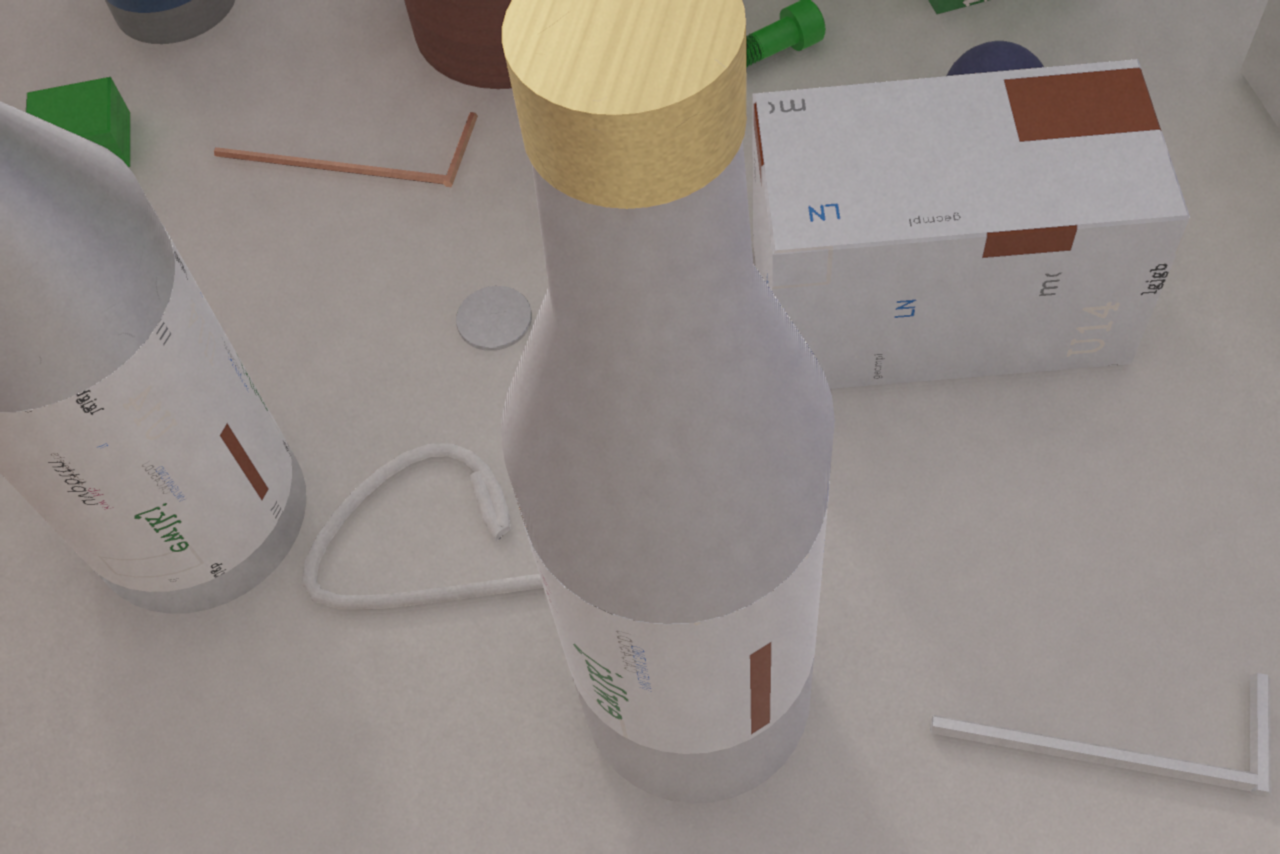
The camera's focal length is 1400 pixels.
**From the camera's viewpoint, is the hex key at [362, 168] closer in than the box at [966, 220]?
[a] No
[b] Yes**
a

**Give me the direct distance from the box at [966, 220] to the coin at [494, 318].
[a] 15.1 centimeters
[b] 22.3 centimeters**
a

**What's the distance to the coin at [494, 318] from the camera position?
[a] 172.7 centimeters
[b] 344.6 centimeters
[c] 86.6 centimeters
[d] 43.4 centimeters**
d

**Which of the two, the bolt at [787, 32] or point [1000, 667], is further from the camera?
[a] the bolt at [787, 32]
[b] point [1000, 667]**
a

